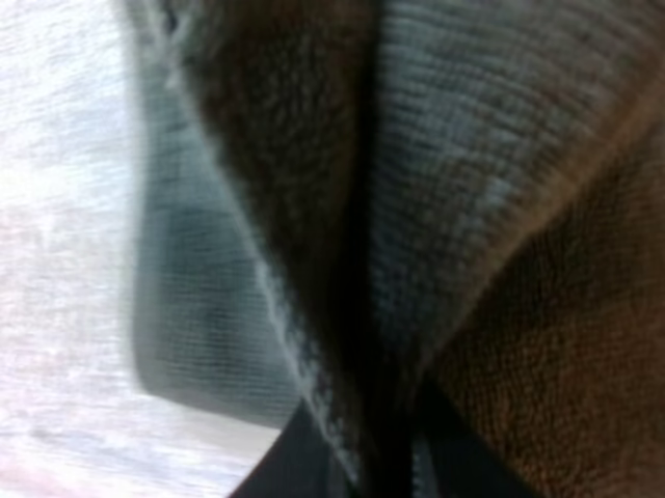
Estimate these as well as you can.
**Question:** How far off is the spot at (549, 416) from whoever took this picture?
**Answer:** approximately 13.6 cm

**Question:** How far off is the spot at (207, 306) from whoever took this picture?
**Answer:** approximately 16.7 cm

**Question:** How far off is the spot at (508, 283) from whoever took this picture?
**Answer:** approximately 13.1 cm

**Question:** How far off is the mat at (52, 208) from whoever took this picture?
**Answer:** approximately 21.6 cm

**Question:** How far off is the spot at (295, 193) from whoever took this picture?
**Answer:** approximately 11.5 cm

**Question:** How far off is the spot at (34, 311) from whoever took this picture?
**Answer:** approximately 22.4 cm

